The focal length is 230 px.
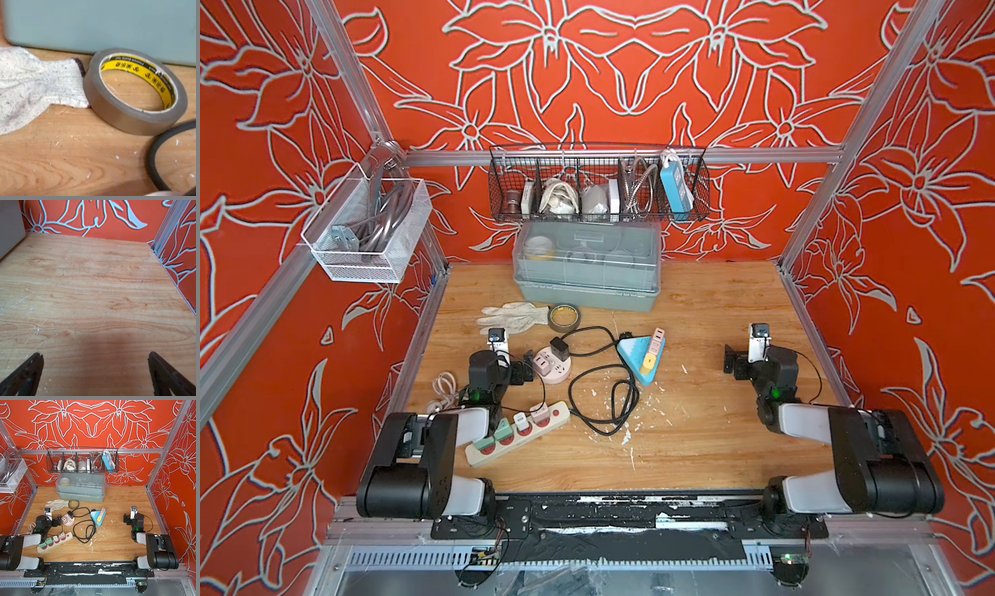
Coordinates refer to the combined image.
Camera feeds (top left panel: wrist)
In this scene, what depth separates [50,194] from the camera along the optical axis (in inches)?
6.53

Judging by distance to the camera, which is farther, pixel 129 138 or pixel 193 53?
pixel 193 53

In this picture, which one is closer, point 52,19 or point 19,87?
point 19,87

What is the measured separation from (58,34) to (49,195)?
0.160 meters

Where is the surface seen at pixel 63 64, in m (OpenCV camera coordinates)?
(-0.038, -0.033, 0.254)

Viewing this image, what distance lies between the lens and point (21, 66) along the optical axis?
231mm

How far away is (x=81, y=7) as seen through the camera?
0.775 ft

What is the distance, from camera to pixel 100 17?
252 millimetres

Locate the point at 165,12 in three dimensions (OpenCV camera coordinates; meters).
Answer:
(0.058, -0.075, 0.263)

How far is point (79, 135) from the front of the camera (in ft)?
0.695

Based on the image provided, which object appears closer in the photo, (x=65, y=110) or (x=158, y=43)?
(x=65, y=110)

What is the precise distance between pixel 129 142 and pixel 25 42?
0.482 feet

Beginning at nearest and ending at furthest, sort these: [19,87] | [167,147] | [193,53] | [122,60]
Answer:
[19,87] < [167,147] < [122,60] < [193,53]

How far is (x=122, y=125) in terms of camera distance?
22.5cm

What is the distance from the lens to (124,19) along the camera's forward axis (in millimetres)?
261

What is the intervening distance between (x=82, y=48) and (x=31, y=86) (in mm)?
85

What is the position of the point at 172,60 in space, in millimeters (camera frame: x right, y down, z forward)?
(80, -39, 320)

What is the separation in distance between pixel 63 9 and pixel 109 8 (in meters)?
0.044

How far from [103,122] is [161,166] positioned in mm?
59

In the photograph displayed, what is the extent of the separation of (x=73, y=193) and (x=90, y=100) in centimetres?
8.7

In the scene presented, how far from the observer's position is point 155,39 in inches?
11.34

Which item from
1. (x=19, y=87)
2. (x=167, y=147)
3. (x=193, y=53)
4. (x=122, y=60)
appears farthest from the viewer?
(x=193, y=53)

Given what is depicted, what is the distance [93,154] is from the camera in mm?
203
